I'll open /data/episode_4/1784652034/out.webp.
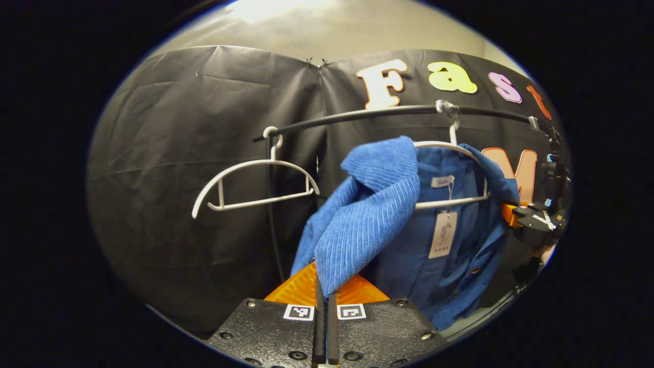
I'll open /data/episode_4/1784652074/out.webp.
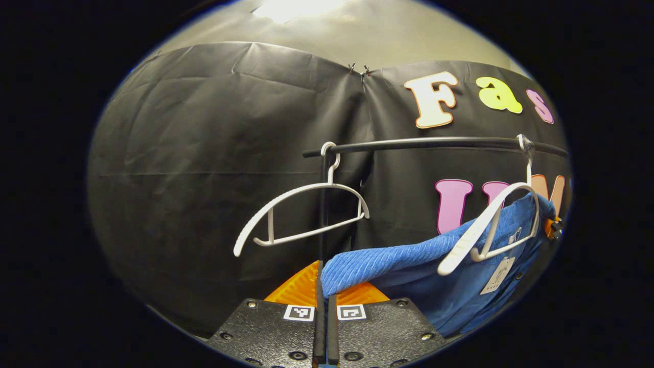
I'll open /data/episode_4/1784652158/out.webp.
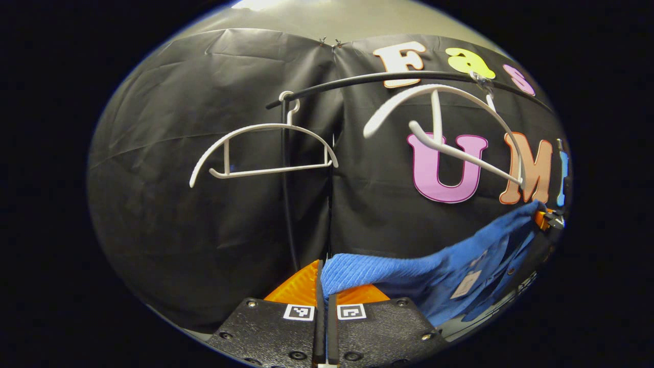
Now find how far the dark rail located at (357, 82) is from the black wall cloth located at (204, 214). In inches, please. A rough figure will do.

19 inches.

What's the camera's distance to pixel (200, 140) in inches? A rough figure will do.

12 inches.

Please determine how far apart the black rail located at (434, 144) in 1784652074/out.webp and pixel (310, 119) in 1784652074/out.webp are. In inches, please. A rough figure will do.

18 inches.

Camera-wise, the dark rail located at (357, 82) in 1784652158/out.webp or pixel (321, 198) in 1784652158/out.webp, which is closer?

The dark rail located at (357, 82) in 1784652158/out.webp.

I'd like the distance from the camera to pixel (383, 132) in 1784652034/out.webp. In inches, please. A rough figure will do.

26 inches.

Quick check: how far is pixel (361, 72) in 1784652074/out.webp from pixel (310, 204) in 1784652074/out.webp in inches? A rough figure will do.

42 inches.

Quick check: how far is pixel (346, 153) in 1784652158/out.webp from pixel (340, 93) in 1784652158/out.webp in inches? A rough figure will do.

15 inches.

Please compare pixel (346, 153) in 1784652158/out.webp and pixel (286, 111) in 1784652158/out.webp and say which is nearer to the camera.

Pixel (286, 111) in 1784652158/out.webp.

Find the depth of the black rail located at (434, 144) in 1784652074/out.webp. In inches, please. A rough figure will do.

8 inches.

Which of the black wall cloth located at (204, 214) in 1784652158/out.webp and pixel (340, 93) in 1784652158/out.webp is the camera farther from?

Pixel (340, 93) in 1784652158/out.webp.

